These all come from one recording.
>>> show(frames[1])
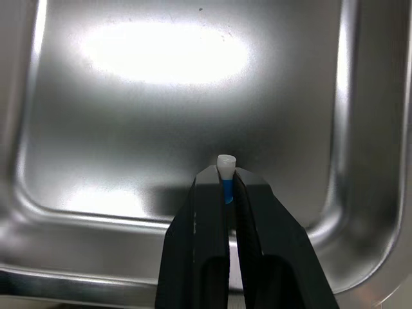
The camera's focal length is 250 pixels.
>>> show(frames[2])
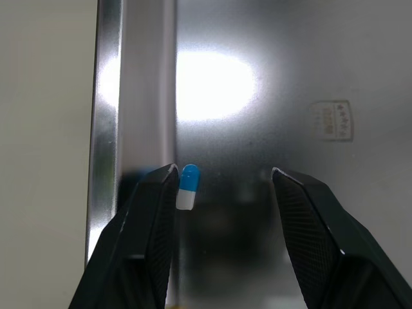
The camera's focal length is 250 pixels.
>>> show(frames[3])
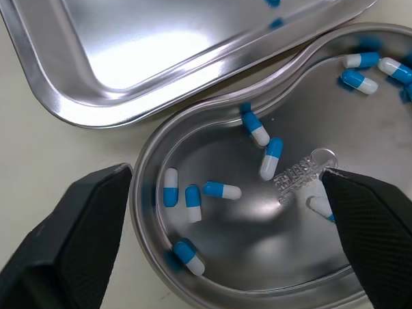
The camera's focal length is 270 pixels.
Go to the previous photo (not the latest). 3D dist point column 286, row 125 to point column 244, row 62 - 35 mm
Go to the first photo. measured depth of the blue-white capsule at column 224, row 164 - 101 mm
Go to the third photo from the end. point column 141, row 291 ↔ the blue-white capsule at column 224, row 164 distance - 61 mm
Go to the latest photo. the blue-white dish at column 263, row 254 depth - 140 mm
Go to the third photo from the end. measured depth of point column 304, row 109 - 122 mm
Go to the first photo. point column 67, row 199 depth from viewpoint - 120 mm
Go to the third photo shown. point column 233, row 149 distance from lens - 147 mm
